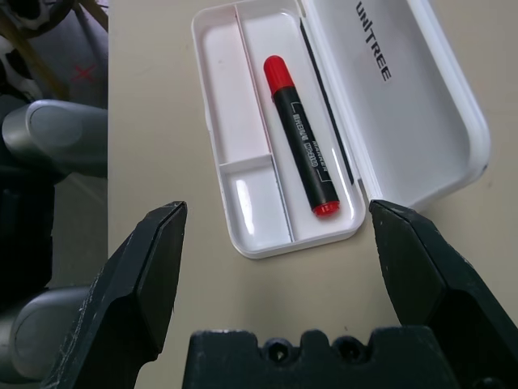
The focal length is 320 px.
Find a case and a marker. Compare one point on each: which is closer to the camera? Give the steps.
Case: at (216, 88), depth ≈ 24.7 cm
Marker: at (301, 138), depth ≈ 21.4 cm
Comparison: 21.4 < 24.7
Closer to the camera: marker
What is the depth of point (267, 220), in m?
0.211
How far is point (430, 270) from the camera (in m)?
0.083
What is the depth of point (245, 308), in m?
0.198
